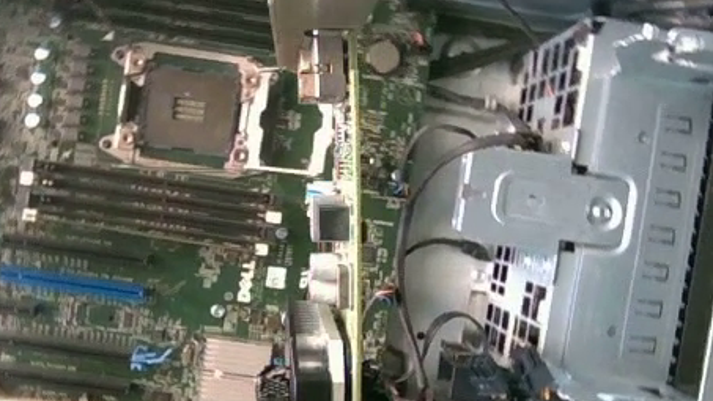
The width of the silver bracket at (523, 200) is 1.9 inches.
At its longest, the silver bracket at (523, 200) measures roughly 3.4 inches.
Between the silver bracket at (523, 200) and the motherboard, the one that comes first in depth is the silver bracket.
